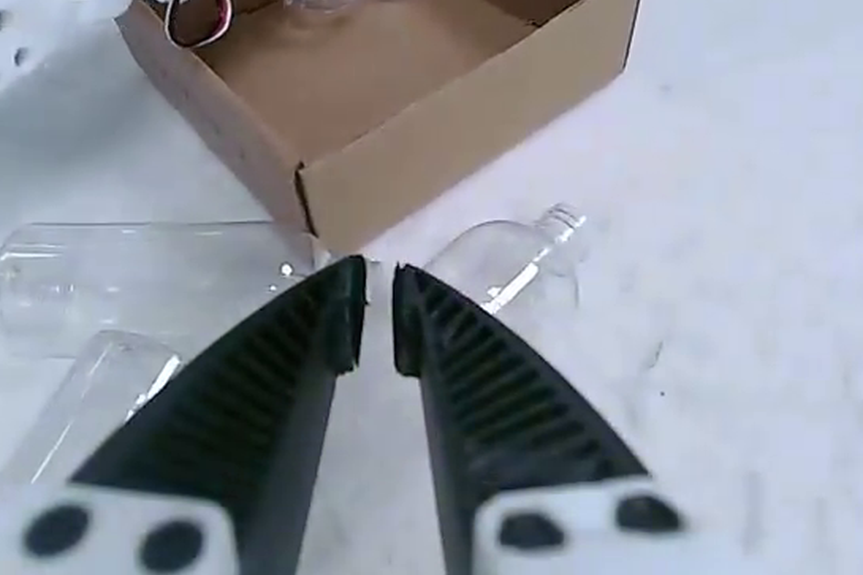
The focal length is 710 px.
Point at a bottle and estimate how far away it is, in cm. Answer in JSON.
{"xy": [513, 266], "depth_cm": 24.1}
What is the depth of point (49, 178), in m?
0.291
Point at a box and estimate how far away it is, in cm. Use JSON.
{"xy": [347, 122], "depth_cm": 29.9}
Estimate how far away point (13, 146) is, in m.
0.307
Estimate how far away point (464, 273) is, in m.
0.239
